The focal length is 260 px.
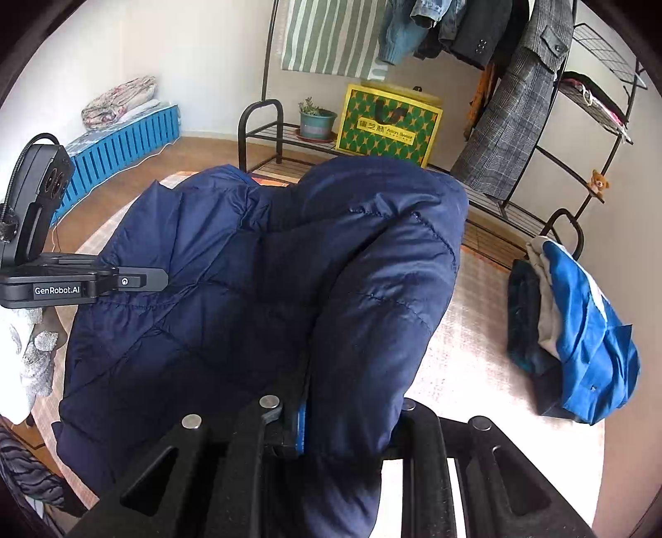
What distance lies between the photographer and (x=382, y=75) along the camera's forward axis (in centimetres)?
64.2

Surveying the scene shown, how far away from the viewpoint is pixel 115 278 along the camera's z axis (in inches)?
5.16

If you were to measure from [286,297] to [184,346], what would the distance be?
8.1 centimetres

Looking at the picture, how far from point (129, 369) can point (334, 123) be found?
4.033 ft

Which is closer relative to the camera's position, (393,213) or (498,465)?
(498,465)

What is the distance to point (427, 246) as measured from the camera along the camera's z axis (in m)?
0.11

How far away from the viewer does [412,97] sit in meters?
0.67

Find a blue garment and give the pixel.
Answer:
(579,331)

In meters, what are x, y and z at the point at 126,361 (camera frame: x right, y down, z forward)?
(-0.148, 0.053, 0.134)

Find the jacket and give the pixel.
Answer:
(289, 289)

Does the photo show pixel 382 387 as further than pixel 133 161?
No

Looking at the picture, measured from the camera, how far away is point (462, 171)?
64.4 cm

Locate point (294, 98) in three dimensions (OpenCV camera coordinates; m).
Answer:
(-0.211, -1.052, 1.129)

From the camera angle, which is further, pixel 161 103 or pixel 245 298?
pixel 161 103

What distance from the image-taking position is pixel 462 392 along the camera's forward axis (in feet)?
0.84

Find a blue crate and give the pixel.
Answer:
(120, 145)

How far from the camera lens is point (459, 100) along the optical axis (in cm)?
75.0

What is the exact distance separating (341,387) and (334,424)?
0.01 m

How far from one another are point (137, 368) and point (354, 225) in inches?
6.66

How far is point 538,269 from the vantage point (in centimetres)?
32.3
